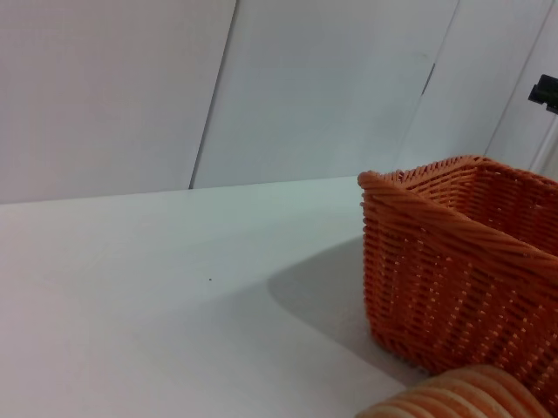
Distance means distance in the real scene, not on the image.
The straight-line distance between point (26,101) and point (41,176) is 5.4 centimeters.
By my estimate, point (26,101) is 32.9 centimeters from the camera.
The Euclidean distance from point (432,196) to point (125,241) measures 23.5 centimeters.
A straight line from point (324,149) to point (298,300) would be 29.0 centimeters long.
The z-distance from the camera to point (146,263) is 33.4 centimeters.
The depth of point (324,149) exceeds that of point (125,241) by 25.2 centimeters.
For point (432,196) versus point (298,300), the deeper object is point (432,196).
Point (41,176) has a depth from the camera of 36.1 centimeters.
